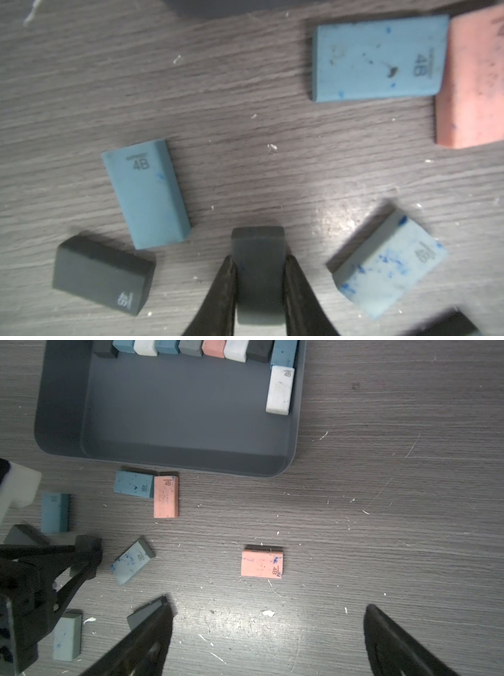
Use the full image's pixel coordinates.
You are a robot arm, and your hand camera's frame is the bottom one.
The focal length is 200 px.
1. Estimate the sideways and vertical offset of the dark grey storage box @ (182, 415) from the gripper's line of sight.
About 109 millimeters left and 68 millimeters up.
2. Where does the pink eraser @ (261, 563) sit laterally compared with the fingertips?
Just about 14 millimeters left.
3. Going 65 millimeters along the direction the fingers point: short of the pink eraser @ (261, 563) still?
yes
